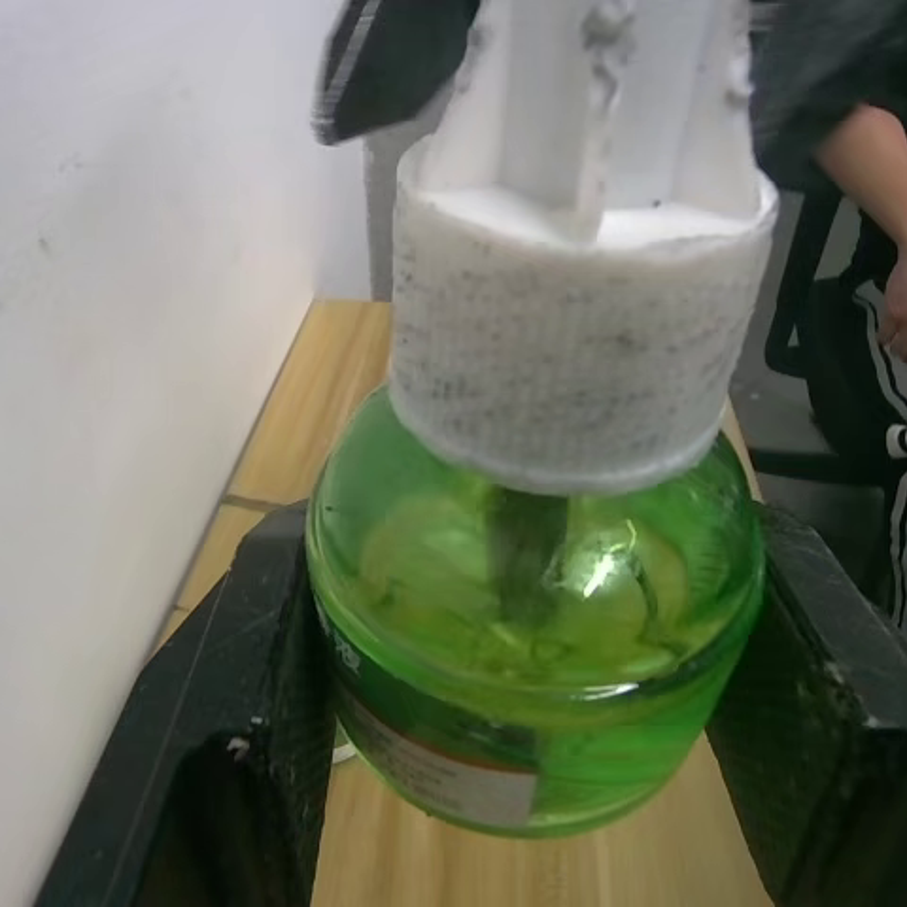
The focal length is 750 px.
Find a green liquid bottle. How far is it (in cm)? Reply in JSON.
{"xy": [460, 679], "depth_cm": 6.0}
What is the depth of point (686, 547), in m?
0.062
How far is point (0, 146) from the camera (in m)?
0.222
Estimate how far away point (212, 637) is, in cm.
6.4
